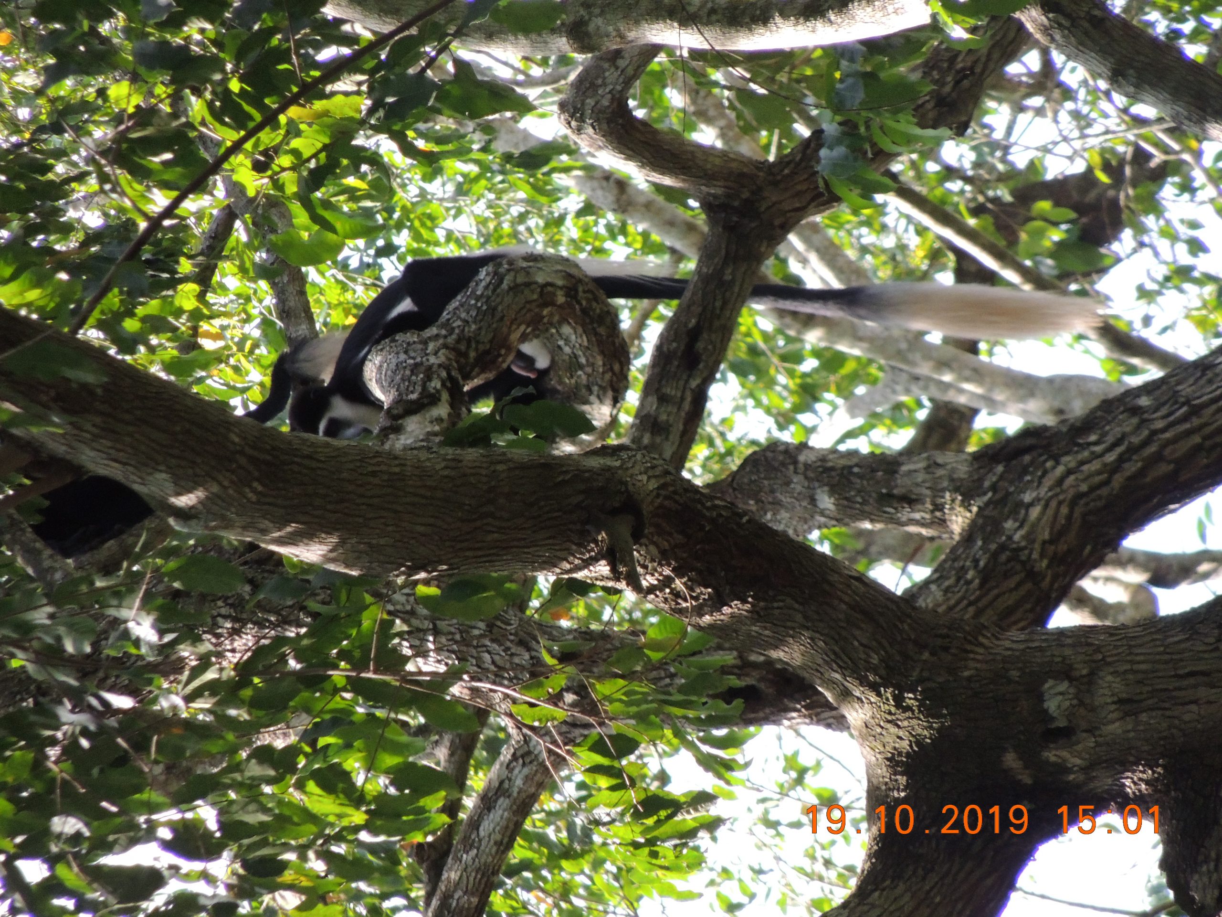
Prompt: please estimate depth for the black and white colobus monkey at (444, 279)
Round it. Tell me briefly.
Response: It's roughly 1.6 metres from the lens.

